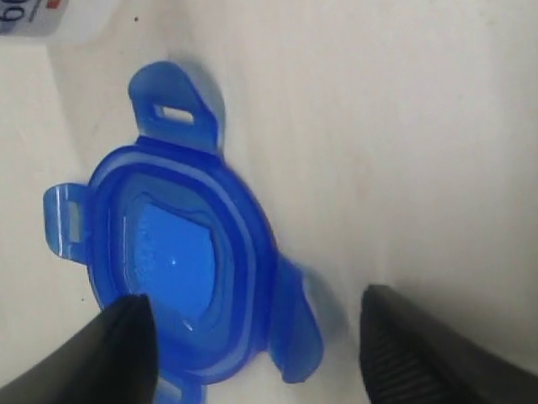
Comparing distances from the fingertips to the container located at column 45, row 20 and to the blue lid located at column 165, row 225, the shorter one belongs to the blue lid.
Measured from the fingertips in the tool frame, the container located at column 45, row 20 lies 2.4 inches to the left, 2.9 inches up and 2.3 inches forward.
